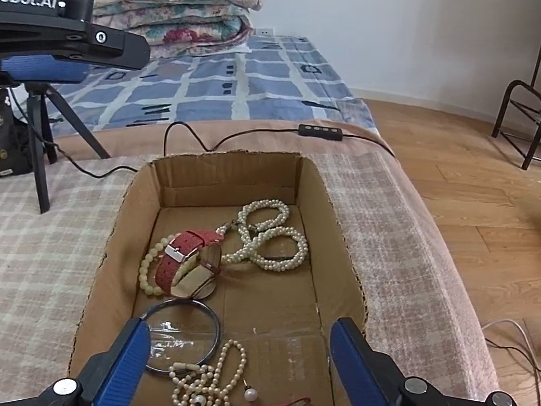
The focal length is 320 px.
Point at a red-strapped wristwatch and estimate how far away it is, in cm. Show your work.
Pixel: (196, 241)
Opposite edges: (184, 298), (191, 229)
Size in pixels = √((191 − 184)² + (298 − 229)²) = 69 px
Physical size ≈ 5.5 cm
Distance = focal length × physical size / size in pixels = 320 × 5.5 / 69 = 25.5 cm
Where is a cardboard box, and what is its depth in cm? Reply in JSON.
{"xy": [282, 316], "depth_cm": 24.7}
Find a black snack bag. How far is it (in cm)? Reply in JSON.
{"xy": [2, 152], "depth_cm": 39.8}
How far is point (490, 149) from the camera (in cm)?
116.1
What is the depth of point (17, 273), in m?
0.286
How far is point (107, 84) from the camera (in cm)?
76.8
